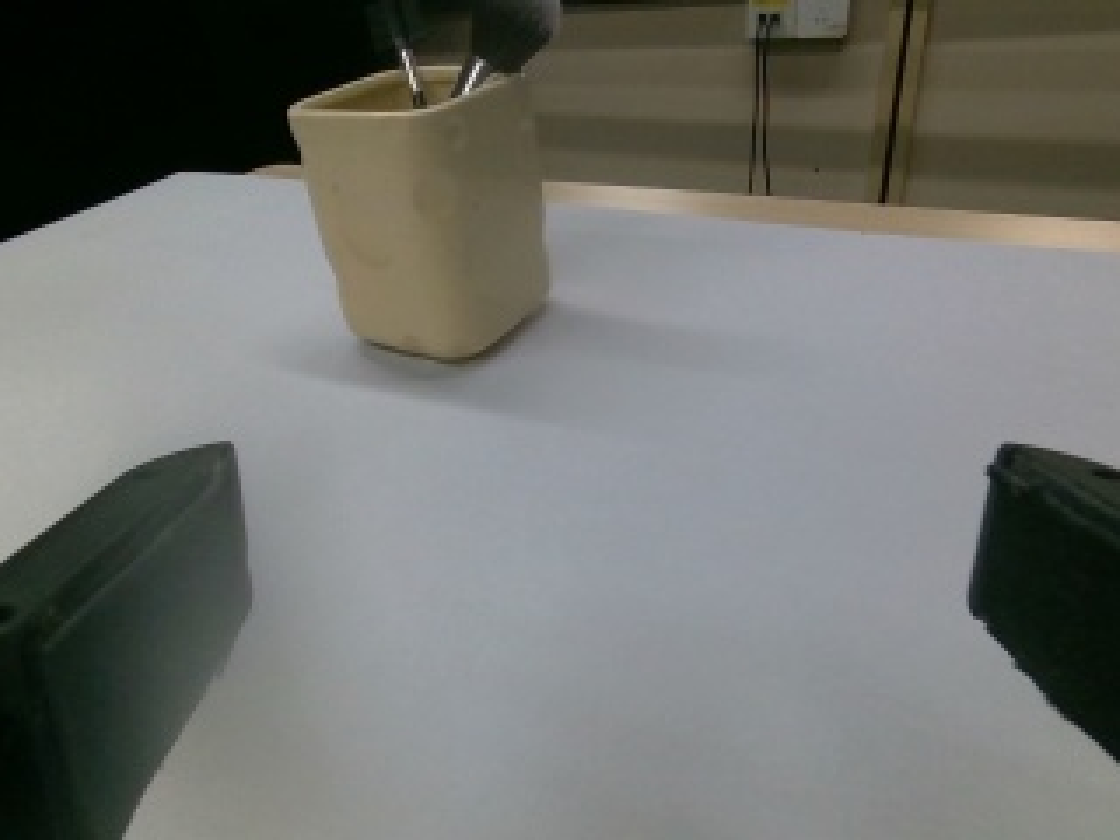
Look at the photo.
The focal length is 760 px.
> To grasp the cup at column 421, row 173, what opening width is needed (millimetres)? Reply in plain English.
Measured across, the cup at column 421, row 173 comes to 98 millimetres.
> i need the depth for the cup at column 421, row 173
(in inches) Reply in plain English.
The cup at column 421, row 173 sits 11.2 inches from the camera.
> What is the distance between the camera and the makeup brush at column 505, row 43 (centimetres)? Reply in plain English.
The distance from the camera to the makeup brush at column 505, row 43 is 29.9 centimetres.
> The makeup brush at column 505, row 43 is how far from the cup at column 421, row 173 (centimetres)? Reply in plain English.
Taking depth into account, the cup at column 421, row 173 and the makeup brush at column 505, row 43 are 6.6 centimetres apart.
